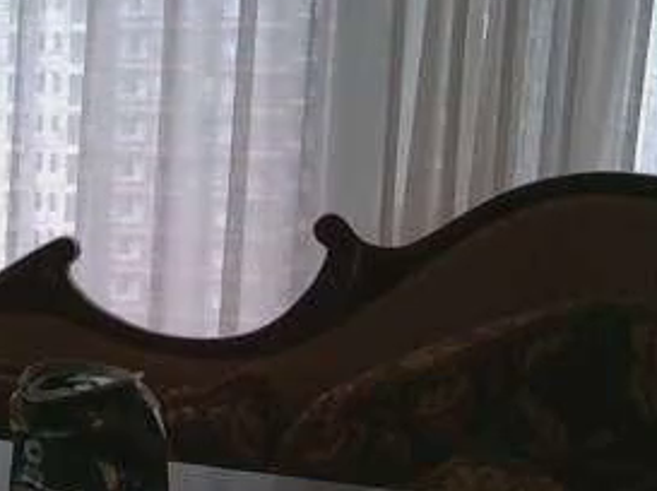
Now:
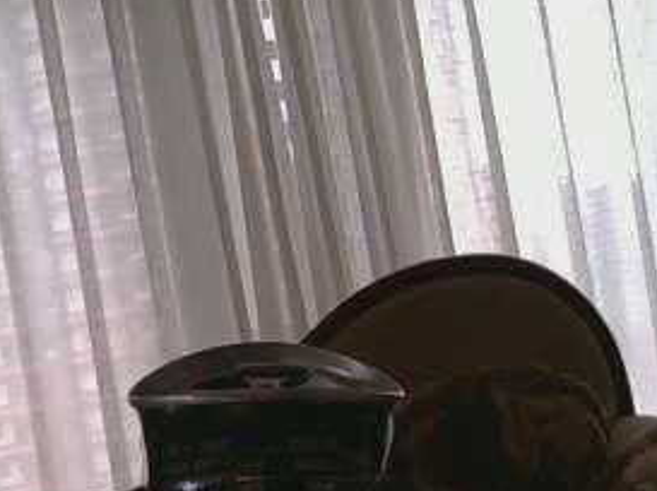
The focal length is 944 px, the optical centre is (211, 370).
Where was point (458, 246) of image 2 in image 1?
[639, 164]
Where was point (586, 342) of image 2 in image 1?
out of view
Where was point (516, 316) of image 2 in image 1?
out of view
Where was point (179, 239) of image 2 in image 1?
[343, 92]
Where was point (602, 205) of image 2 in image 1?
out of view
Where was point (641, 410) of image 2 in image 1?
out of view
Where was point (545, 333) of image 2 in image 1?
out of view
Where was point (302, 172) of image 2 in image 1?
[491, 47]
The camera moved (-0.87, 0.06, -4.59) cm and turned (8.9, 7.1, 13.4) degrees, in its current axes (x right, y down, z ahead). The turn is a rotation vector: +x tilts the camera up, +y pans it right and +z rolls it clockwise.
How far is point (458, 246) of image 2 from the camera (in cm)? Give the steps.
In image 1: (639, 164)
Lens distortion: small
Without the rotation = (639, 164) rotated by (-8.9, -7.1, -13.4) degrees = (458, 245)
Disparity in y = 245 - 246 = -1 px, too small to triangulate
Depth by eye: about 237.6 cm
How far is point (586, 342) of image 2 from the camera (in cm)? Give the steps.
In image 1: out of view, so can't triangulate
Depth by eye: about 173.7 cm
